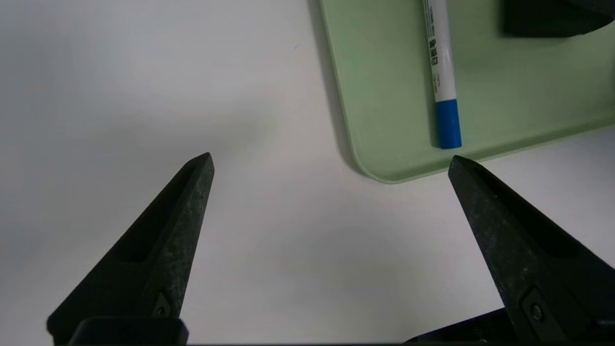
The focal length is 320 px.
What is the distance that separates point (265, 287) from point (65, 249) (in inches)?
5.87

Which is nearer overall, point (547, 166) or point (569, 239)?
point (569, 239)

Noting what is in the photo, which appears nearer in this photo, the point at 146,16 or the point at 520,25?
the point at 146,16

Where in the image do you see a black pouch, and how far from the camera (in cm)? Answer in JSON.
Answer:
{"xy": [553, 16], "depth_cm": 24.1}

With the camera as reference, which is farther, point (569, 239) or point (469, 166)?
point (469, 166)

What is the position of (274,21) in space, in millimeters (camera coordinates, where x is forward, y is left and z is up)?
(236, 25, 113)

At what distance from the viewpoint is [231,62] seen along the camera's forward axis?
234 millimetres

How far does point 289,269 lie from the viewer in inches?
9.97

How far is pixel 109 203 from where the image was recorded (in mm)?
229

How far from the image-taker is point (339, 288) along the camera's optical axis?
26.1 cm

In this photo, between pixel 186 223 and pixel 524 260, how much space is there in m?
0.094

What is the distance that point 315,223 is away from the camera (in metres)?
0.253

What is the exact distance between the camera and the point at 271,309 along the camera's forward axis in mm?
254

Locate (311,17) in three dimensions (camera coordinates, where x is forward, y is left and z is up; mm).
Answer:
(239, -3, 117)

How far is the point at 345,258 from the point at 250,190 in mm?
96

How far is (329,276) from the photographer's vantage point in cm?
25.9

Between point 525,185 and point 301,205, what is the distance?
0.201 meters

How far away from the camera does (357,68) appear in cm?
24.5
